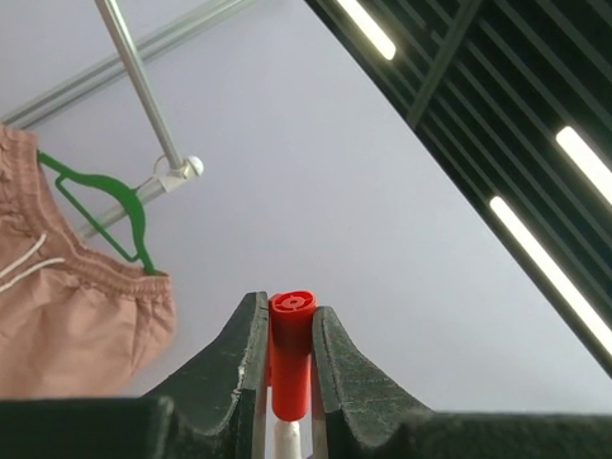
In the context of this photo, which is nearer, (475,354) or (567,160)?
(475,354)

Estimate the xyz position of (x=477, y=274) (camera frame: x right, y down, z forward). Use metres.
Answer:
(0.286, 0.076, 0.920)

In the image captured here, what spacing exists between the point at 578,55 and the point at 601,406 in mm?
2309

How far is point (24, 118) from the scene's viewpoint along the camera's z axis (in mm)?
915

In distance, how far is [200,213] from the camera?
0.923 metres

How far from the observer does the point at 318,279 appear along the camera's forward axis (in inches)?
35.36

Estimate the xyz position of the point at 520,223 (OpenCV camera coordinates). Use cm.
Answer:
(134.9, -3.3, 347.9)

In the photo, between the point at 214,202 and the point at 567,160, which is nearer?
the point at 214,202

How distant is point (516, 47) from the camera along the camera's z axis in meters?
2.873

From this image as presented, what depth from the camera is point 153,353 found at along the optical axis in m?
0.786

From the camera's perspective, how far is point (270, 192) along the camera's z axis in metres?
0.946

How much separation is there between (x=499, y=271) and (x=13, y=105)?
2.833 ft

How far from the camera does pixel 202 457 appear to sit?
0.044 m

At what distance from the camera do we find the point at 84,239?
2.379 feet

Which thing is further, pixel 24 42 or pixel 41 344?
pixel 24 42

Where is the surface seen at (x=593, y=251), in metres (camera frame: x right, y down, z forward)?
(1.623, 0.128, 3.108)

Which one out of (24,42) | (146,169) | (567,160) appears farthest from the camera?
(567,160)

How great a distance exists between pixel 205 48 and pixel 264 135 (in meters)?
0.212

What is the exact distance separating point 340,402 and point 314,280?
0.820 meters

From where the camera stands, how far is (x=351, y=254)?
917 mm

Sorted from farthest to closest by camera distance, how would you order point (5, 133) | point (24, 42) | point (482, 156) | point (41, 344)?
point (482, 156) → point (24, 42) → point (41, 344) → point (5, 133)

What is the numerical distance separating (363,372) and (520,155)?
11.032 ft

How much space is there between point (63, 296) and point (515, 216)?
323.0 centimetres
